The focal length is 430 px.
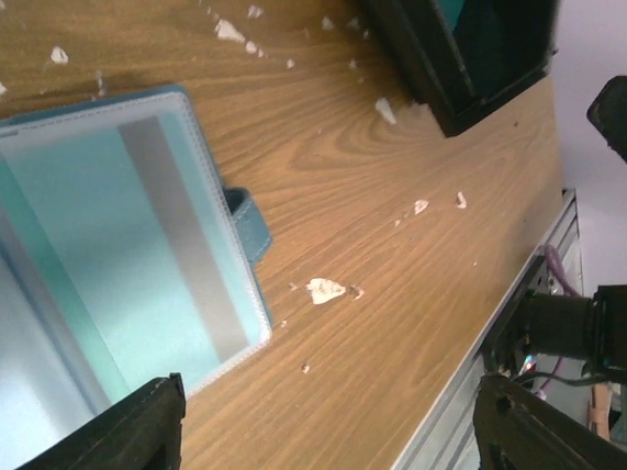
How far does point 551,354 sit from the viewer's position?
410 millimetres

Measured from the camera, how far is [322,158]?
219mm

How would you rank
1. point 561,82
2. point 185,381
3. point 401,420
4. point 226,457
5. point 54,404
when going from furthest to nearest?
point 561,82, point 401,420, point 226,457, point 185,381, point 54,404

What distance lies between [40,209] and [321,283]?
0.433 feet

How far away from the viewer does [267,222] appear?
7.54 inches

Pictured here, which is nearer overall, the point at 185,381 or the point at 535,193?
the point at 185,381

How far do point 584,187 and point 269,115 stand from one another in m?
0.605

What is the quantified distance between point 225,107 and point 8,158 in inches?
3.30

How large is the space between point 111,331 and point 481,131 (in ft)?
1.129

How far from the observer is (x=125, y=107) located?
12.9 centimetres

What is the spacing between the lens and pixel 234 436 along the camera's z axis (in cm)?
17.7

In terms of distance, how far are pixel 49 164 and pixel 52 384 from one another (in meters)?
0.060

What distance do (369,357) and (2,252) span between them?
0.191 m

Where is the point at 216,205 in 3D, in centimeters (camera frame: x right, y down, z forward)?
(-3.3, -1.0, 14.8)

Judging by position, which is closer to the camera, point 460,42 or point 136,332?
point 136,332

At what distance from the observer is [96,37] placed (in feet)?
0.454

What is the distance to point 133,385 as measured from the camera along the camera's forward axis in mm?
132

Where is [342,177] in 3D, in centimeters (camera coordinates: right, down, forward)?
(1.5, -3.0, 23.0)

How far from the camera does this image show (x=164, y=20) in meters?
0.155

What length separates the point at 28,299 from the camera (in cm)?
11.3

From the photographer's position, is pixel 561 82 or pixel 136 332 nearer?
pixel 136 332

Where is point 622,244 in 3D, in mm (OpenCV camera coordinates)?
(465, 14, 631)

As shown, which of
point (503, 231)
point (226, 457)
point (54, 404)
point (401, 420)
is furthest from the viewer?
point (503, 231)
